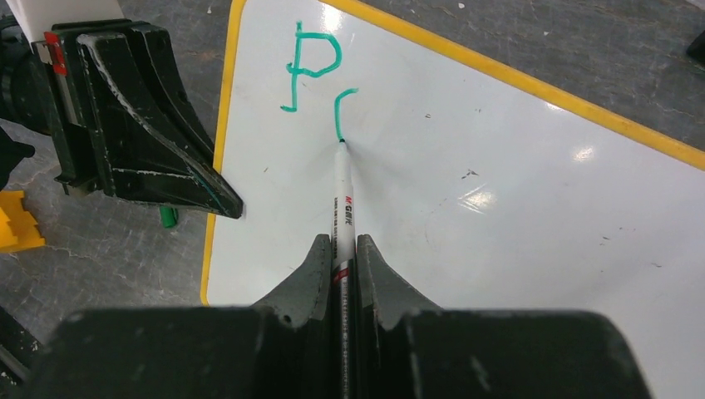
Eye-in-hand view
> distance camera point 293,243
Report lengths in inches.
The camera is 9.4 inches from point 293,243.
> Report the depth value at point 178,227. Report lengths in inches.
The camera is 14.4 inches from point 178,227.
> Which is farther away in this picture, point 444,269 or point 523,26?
It would be point 523,26.
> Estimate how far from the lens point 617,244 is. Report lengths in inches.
Point 617,244 sits about 6.7 inches away.
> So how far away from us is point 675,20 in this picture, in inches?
Its depth is about 15.4 inches.
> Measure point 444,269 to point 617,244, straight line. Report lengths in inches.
I'd say 3.3 inches.
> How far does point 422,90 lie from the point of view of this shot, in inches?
Close to 6.4 inches.
